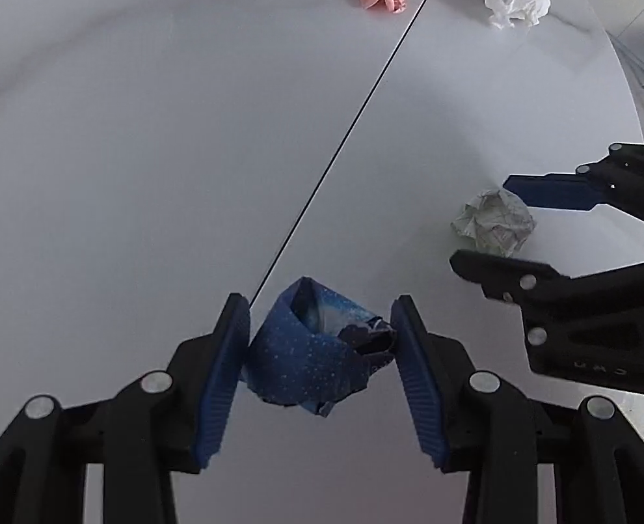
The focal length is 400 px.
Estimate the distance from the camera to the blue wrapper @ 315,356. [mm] 97
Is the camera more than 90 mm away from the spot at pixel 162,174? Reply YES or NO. YES.
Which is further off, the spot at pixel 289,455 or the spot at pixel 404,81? spot at pixel 404,81
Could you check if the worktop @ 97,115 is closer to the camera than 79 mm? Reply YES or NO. NO.
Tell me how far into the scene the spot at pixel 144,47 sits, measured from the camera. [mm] 197
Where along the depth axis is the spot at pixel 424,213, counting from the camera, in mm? 201
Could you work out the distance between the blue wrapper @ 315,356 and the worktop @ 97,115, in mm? 179
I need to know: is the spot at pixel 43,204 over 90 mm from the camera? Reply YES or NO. YES.
